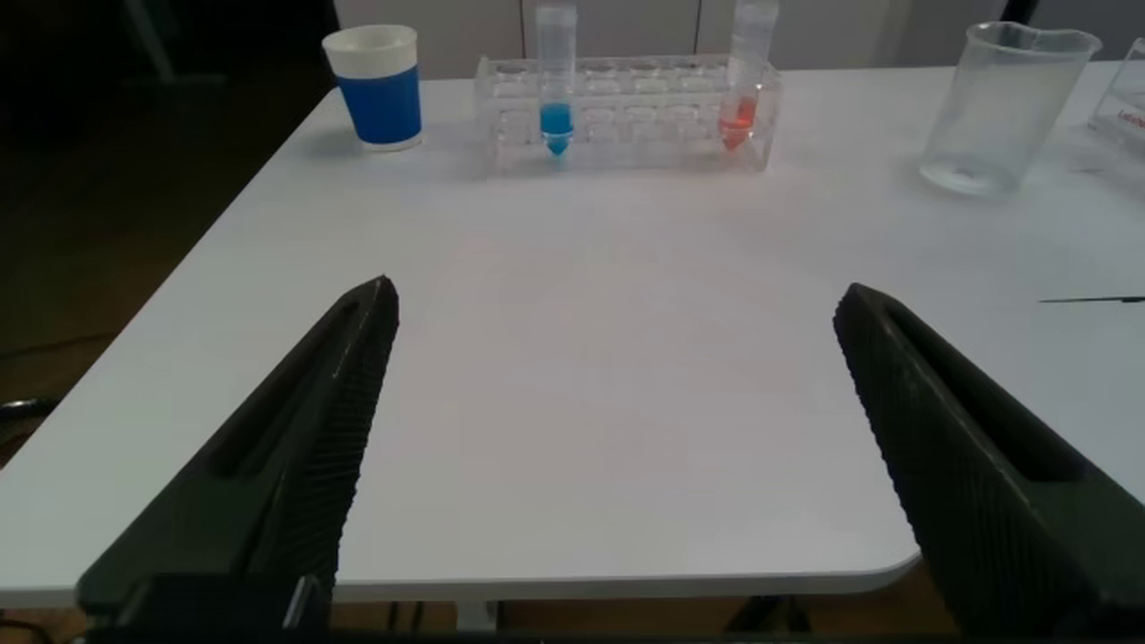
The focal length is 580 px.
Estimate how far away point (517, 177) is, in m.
0.48
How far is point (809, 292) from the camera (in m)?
0.36
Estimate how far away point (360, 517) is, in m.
0.25
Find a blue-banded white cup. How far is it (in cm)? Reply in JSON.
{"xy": [371, 52], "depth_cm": 45.9}
